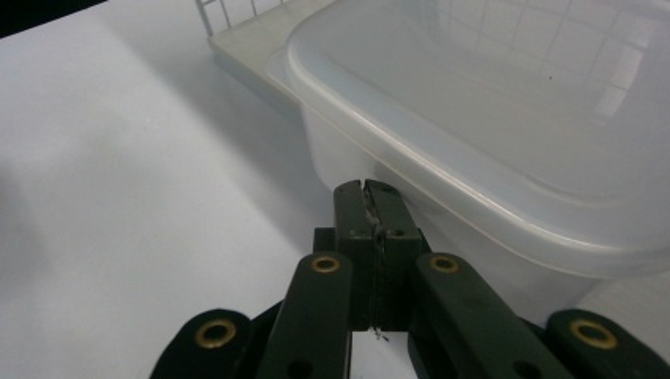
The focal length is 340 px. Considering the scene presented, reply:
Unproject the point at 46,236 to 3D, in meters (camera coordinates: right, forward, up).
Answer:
(-0.148, 0.175, -0.024)

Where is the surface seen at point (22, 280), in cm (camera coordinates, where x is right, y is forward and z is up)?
(-14.7, 16.1, -4.3)

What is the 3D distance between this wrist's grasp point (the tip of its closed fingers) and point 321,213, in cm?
6.1

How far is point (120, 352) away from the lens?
13.9 centimetres

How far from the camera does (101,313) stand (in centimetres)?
14.9

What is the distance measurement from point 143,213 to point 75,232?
1.36 inches

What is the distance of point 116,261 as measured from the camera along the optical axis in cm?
16.4

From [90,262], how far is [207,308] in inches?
2.65

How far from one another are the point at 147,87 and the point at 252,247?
0.530 feet

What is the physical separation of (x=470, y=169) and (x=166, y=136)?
19.1 centimetres

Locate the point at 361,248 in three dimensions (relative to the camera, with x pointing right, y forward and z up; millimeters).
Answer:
(6, 80, -14)

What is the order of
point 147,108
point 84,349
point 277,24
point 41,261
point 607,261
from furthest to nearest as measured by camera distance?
1. point 277,24
2. point 147,108
3. point 41,261
4. point 84,349
5. point 607,261

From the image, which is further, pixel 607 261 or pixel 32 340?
pixel 32 340

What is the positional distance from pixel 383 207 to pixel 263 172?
11.2 centimetres

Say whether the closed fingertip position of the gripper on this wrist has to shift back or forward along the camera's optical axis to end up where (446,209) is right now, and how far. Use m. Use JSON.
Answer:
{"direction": "back", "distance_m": 0.024}

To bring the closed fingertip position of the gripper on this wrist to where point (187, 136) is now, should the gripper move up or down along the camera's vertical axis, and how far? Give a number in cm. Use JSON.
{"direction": "up", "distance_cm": 3.9}

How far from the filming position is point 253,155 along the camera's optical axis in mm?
198

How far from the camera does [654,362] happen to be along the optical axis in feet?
0.163

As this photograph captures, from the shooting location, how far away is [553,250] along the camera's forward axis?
73 millimetres

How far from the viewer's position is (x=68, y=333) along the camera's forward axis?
14.5cm

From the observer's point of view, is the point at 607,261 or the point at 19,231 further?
the point at 19,231

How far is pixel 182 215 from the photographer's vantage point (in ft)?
0.580

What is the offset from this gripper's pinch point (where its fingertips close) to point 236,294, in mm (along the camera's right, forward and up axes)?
(-52, 38, -40)

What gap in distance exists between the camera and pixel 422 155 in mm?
86

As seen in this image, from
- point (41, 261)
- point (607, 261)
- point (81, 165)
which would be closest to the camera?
point (607, 261)

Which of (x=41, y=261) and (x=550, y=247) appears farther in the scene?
(x=41, y=261)

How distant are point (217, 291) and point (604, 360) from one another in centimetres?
13.8
